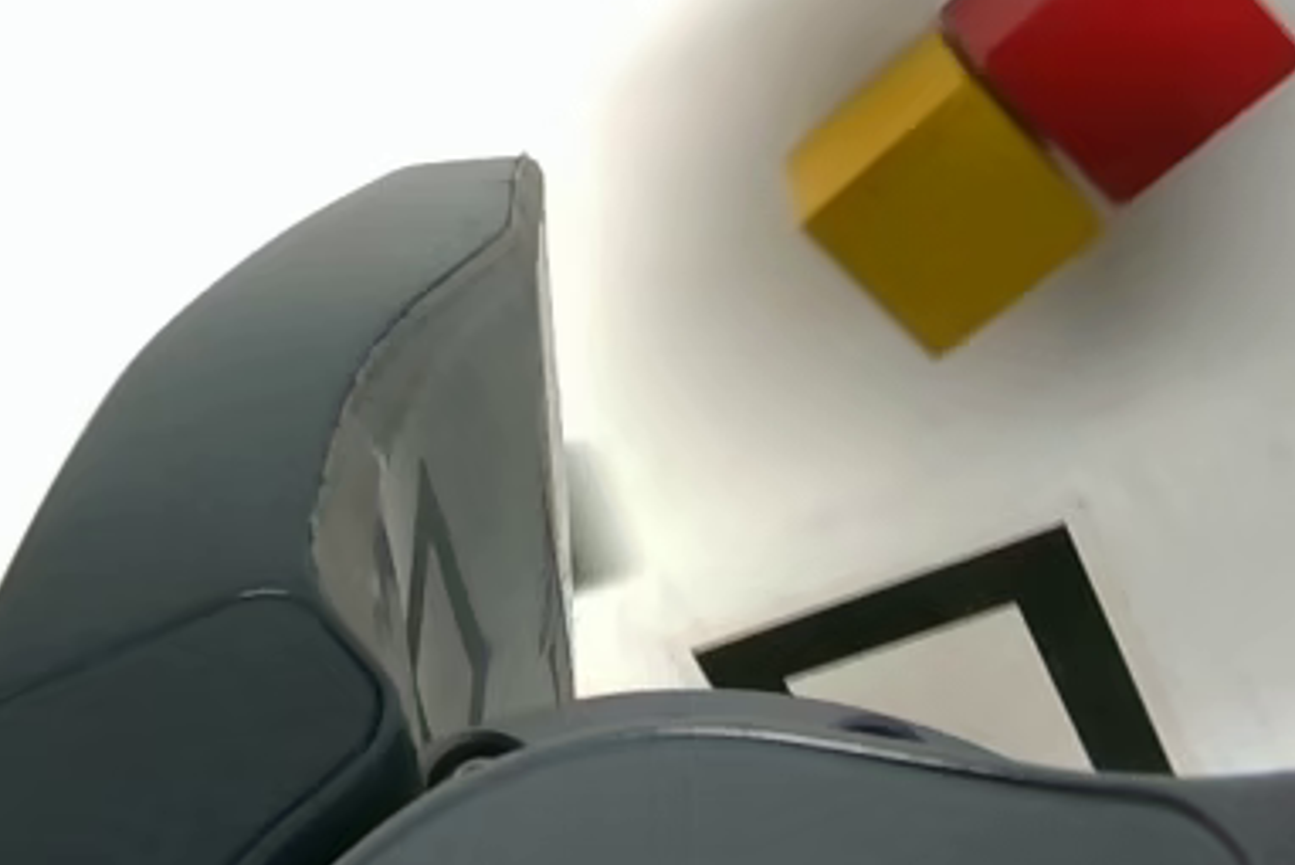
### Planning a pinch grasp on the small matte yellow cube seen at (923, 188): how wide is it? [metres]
0.051 metres

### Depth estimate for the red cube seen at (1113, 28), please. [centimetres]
22.5 centimetres

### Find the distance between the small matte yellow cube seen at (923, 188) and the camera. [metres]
0.241 metres

